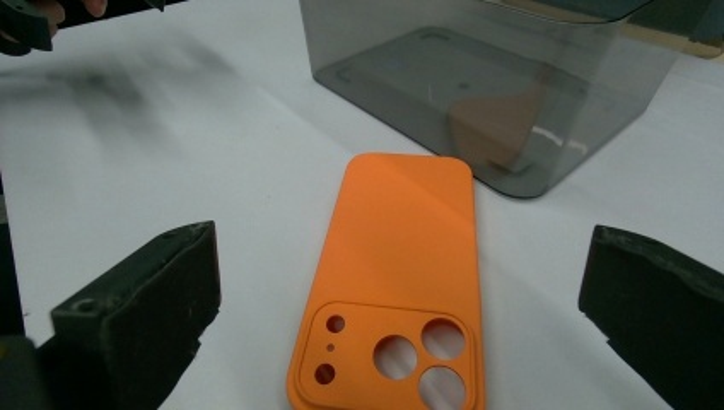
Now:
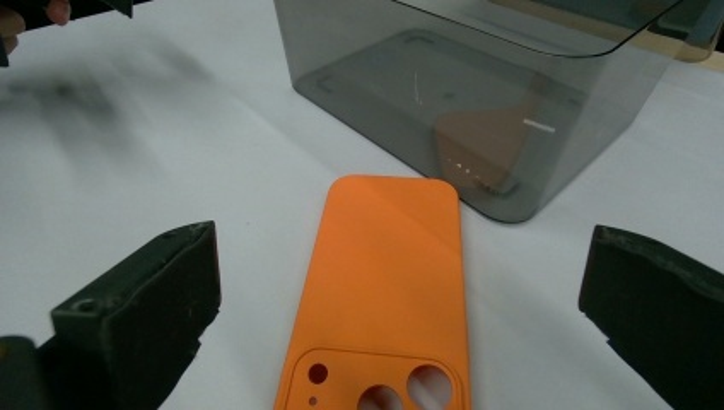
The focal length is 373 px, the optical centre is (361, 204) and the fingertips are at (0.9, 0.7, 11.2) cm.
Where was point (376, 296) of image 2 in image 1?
[391, 257]
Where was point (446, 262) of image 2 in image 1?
[461, 230]
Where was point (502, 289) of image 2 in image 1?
[515, 257]
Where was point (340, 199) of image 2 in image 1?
[357, 173]
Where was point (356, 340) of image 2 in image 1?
[372, 296]
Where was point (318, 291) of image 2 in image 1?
[336, 252]
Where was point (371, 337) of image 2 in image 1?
[386, 293]
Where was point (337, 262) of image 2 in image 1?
[354, 227]
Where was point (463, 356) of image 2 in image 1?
[476, 311]
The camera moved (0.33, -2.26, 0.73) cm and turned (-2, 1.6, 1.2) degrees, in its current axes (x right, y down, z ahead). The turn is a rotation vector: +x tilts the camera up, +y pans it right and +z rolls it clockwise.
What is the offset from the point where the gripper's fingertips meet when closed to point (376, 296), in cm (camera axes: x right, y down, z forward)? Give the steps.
In image 1: (391, 257)
Lens distortion: small
Without the rotation = (391, 257) rotated by (2, -1.6, -1.2) degrees = (381, 243)
Parallax in y = 243 - 296 = -53 px
Pixels from centre = 243 - 204 = 39 px
Depth = (focal length * move down - pixels from centre * move ahead) / parallax = (373 * (-2.26) - 39 * 0.73) / (-53) = (-842.98 - 28.47) / (-53) = -871.45 / (-53) = 16.4 cm
Right of the camera = (x - centre x) * depth / focal length = (376 - 361) * 16.4 / 373 = 0.7 cm
Down from the camera = (y - centre y) * depth / focal length = (296 - 204) * 16.4 / 373 = 4.0 cm
From the fingertips = (right, down, depth) - fingertips = (0.7, 4.0, 16.4) - (0.9, 0.7, 11.2) = (-0.2, 3.3, 5.2) cm
Would the fingertips close on that exact spot? no
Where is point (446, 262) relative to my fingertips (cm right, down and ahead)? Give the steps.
In image 1: (461, 230)
Lens distortion: small
Without the rotation = (461, 230) rotated by (2, -1.6, -1.2) degrees = (450, 215)
Parallax in y = 215 - 262 = -47 px
Pixels from centre = 215 - 204 = 11 px
Depth = (focal length * move down - pixels from centre * move ahead) / parallax = (373 * (-2.26) - 11 * 0.73) / (-47) = (-842.98 - 8.03) / (-47) = -851.01 / (-47) = 18.1 cm
Right of the camera = (x - centre x) * depth / focal length = (446 - 361) * 18.1 / 373 = 4.1 cm
Down from the camera = (y - centre y) * depth / focal length = (262 - 204) * 18.1 / 373 = 2.8 cm
From the fingertips = (right, down, depth) - fingertips = (4.1, 2.8, 18.1) - (0.9, 0.7, 11.2) = (3.2, 2.1, 6.9) cm
Would the fingertips close on that exact spot? no
